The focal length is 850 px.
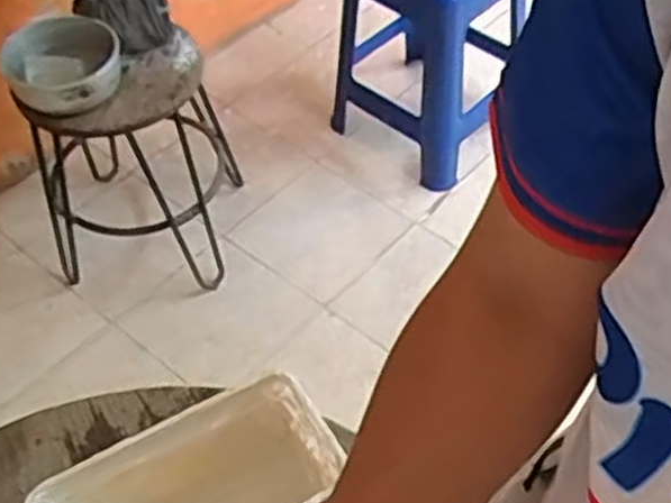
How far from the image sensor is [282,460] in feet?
2.301

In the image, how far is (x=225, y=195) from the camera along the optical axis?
195.1 centimetres

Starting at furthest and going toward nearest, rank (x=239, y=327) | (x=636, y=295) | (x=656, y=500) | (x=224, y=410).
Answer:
(x=239, y=327) → (x=224, y=410) → (x=656, y=500) → (x=636, y=295)

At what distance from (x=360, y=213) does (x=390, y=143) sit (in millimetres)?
236

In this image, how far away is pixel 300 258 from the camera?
6.109ft

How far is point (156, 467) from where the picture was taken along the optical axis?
628 millimetres

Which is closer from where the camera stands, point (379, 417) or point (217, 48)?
point (379, 417)

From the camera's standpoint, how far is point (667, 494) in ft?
0.999

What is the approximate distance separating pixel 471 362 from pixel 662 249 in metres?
0.181

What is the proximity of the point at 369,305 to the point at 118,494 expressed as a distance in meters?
1.160

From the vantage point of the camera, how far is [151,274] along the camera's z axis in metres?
1.818

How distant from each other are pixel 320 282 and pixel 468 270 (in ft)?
4.607

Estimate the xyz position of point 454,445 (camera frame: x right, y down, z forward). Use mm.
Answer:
(61, 99, 427)

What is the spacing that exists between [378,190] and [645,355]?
5.639ft

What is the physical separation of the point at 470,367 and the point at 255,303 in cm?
140.3

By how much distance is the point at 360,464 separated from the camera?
1.444 ft

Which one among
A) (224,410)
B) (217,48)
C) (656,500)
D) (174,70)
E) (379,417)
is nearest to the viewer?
(656,500)

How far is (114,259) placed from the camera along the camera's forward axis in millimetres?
1803

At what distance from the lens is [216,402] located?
0.613 metres

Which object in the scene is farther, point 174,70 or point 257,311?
point 257,311

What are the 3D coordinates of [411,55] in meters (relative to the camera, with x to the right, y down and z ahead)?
(0.204, -0.518, 2.260)

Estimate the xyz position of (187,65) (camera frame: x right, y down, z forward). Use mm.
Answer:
(-266, -336, 1591)

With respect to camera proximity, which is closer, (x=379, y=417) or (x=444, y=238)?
(x=379, y=417)
